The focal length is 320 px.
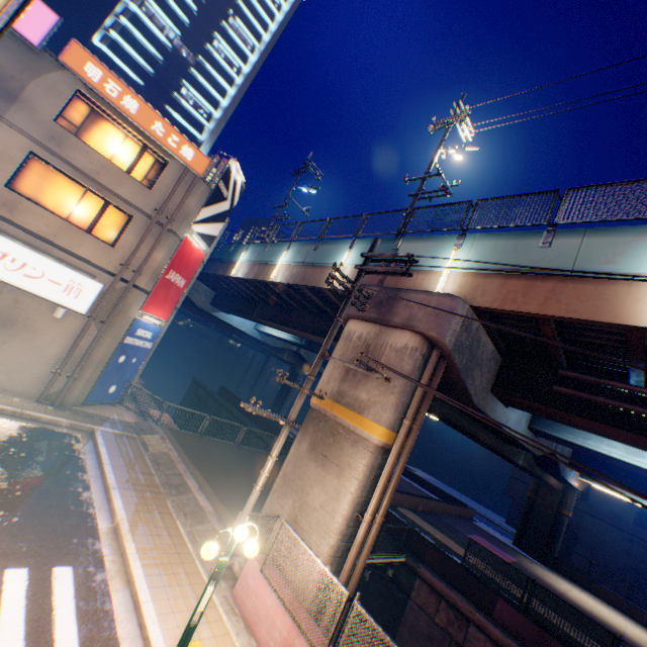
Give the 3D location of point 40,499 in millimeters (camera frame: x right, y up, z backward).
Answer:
(-7083, -4422, -8109)

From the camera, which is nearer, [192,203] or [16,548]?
[16,548]

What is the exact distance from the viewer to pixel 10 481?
8.22 metres

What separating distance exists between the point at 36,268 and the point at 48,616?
37.4ft

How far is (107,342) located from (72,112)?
9.21 m

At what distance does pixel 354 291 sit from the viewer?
9344mm

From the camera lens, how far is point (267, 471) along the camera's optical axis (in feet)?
27.6

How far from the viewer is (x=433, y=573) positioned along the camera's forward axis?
14.1m

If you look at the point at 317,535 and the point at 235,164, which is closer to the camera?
the point at 317,535

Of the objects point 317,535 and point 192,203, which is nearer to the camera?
point 317,535

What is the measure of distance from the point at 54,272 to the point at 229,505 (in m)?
11.1

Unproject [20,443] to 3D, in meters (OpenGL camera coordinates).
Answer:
(-9.34, -3.69, -9.98)

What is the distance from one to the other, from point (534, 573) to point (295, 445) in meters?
24.3

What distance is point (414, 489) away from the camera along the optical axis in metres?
33.2

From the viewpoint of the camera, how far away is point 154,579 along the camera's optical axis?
7.10m

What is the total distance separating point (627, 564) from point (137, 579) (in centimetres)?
4590

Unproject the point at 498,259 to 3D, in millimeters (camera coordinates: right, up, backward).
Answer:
(5151, 1885, -9500)

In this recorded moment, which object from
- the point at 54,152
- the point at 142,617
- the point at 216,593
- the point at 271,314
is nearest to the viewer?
the point at 142,617

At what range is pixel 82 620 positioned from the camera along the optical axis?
5.79m

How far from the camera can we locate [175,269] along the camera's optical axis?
16250 mm

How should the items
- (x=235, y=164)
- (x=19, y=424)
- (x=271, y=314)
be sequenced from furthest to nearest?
(x=271, y=314) → (x=235, y=164) → (x=19, y=424)

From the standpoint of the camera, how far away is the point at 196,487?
453 inches

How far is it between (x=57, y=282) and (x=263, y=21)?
49.9 m
